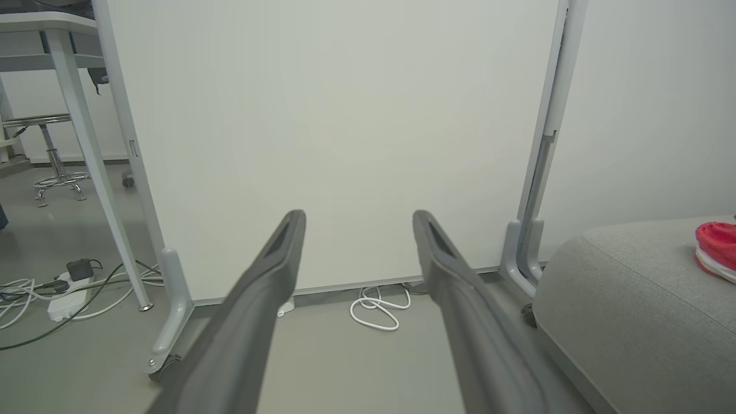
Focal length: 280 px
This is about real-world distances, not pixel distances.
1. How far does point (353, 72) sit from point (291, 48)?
0.141 metres
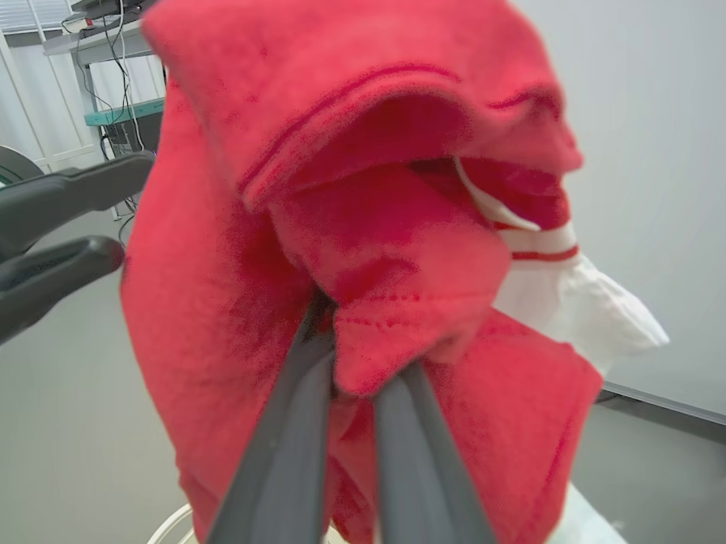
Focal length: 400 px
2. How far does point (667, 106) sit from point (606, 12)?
0.137 metres
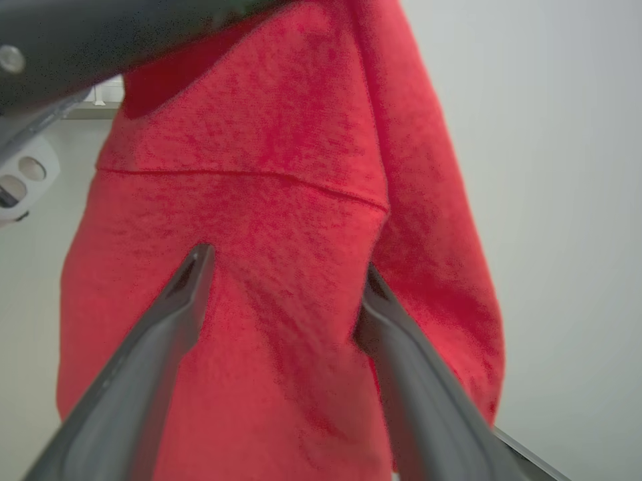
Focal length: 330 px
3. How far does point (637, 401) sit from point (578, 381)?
0.079 metres
